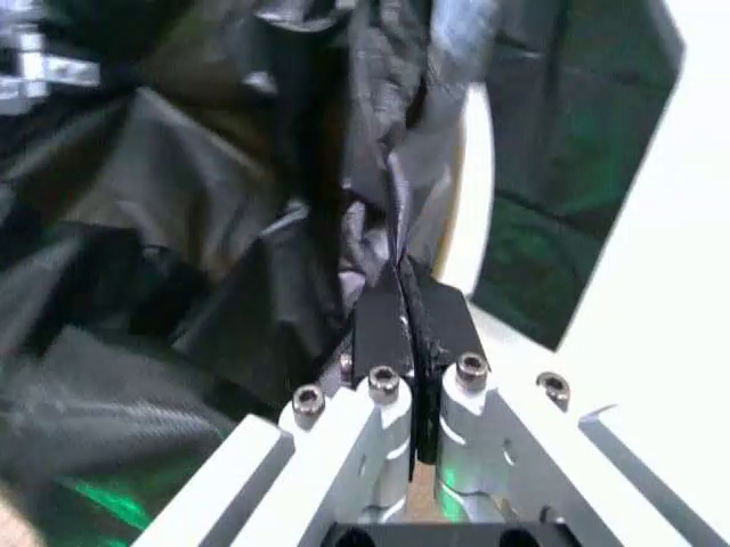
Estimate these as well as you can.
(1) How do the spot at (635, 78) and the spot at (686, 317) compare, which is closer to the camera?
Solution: the spot at (635, 78)
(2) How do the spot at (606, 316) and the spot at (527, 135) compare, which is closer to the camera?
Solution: the spot at (527, 135)
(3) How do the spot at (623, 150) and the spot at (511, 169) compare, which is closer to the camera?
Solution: the spot at (623, 150)
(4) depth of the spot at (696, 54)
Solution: 33.3 cm
